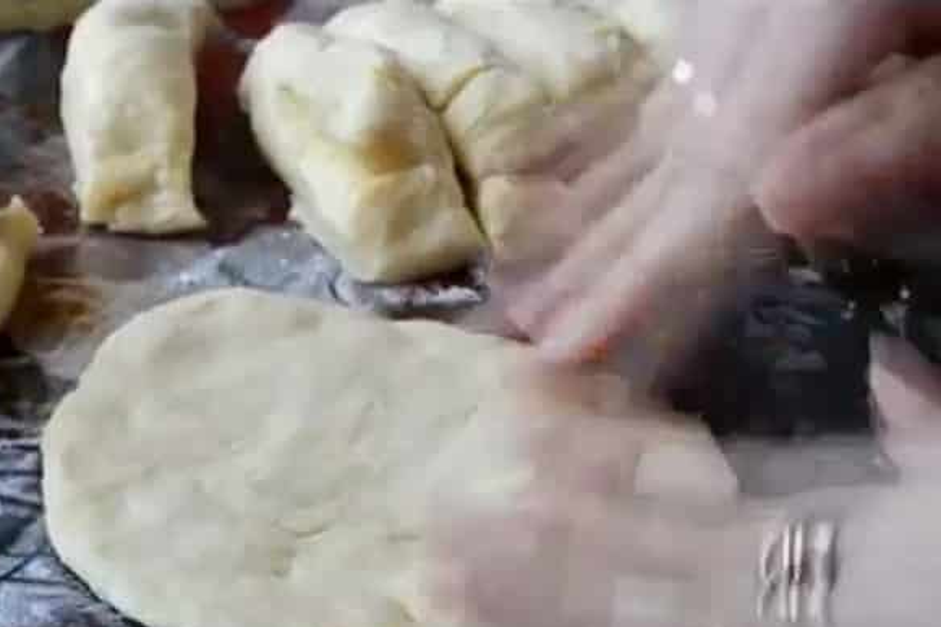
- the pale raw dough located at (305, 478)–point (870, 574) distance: 19.3 cm.
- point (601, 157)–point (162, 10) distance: 20.9 cm.
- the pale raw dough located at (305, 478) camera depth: 76.4 cm.
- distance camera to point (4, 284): 85.6 cm.
